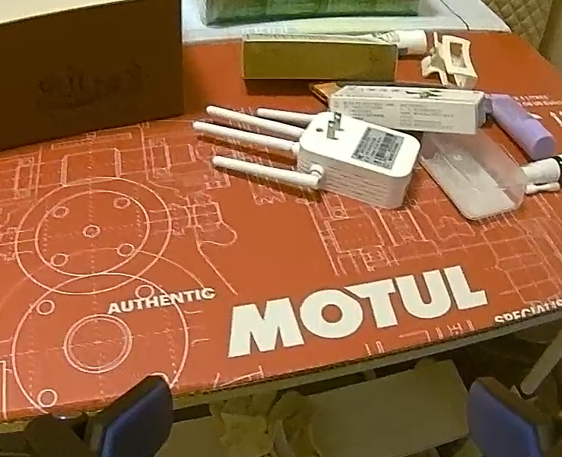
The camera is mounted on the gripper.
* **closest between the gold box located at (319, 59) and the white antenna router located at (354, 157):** The white antenna router
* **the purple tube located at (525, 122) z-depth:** 48 cm
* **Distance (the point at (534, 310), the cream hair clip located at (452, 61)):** 29 cm
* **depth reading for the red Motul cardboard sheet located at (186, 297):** 36 cm
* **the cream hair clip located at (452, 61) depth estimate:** 55 cm
